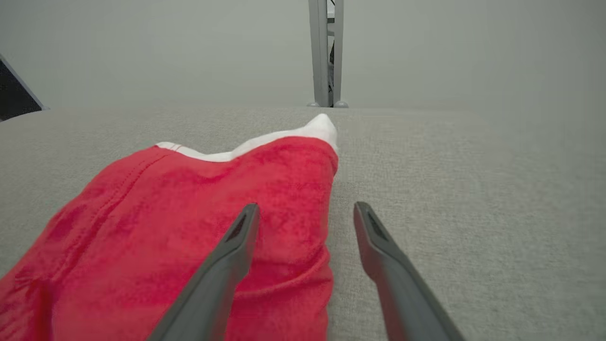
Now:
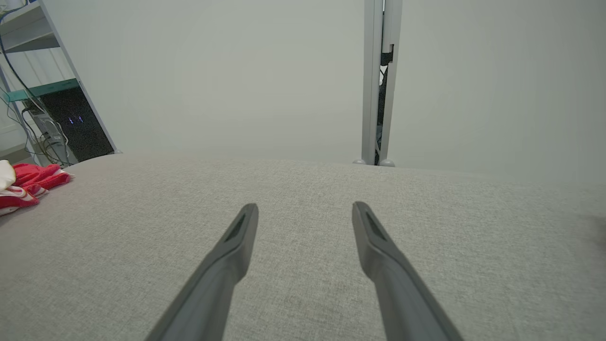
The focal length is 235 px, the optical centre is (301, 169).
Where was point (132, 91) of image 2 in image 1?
[44, 34]
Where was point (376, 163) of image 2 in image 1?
[330, 104]
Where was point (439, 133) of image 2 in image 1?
[389, 71]
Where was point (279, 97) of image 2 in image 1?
[218, 33]
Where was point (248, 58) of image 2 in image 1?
out of view
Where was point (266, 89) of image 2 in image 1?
[201, 23]
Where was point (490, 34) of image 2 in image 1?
out of view
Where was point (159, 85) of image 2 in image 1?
[74, 23]
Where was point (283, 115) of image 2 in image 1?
[225, 54]
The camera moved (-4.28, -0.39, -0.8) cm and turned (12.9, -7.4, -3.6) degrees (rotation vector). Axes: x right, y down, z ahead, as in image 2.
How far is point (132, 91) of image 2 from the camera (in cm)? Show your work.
In image 1: (44, 34)
Lens distortion: too large to triangulate
Estimated depth ≈ 76.0 cm
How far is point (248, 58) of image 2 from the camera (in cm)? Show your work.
In image 1: out of view, so can't triangulate
Estimated depth ≈ 59.4 cm
